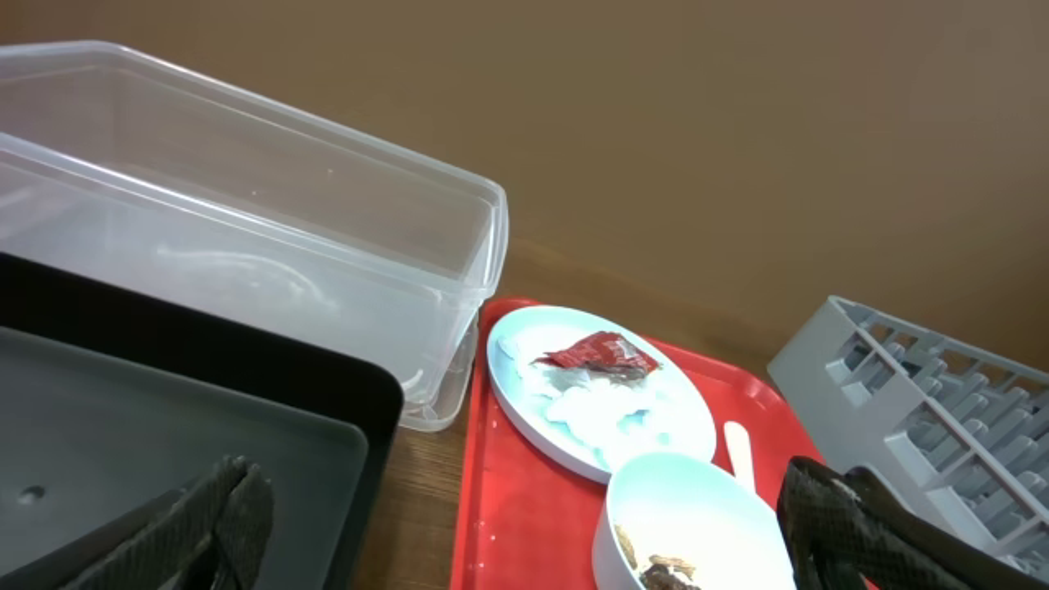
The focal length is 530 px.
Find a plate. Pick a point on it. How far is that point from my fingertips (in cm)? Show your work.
Where the fingertips would meet: at (520, 485), depth ≈ 9.5 cm
Plate: at (551, 325), depth ≈ 45.9 cm
Ahead = object depth − fingertip depth = 45.9 − 9.5 = 36.4 cm
Right of the fingertips ≈ 2.3 cm
Down from the fingertips ≈ -1.0 cm
Straight-line distance = √(ahead² + right² + down²) = √(36.4² + 2.3² + (-1.0)²) = 36.5 cm
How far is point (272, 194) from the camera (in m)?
0.43
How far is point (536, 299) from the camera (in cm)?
51.9
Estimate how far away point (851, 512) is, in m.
0.07
